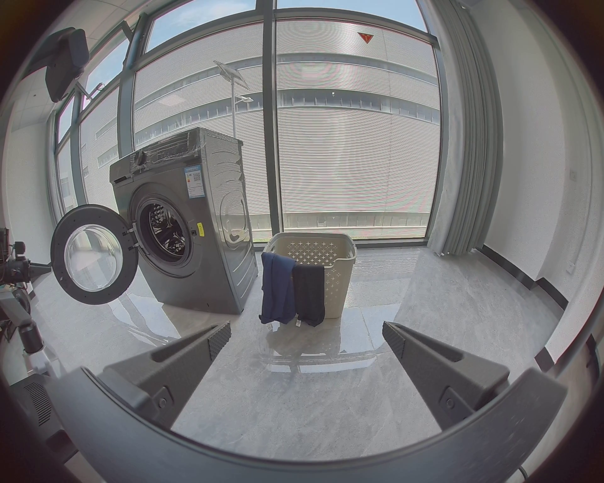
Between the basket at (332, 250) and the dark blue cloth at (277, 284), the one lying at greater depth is the basket.
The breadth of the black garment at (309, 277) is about 11.9 cm.
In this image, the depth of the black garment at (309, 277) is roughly 60.6 cm.
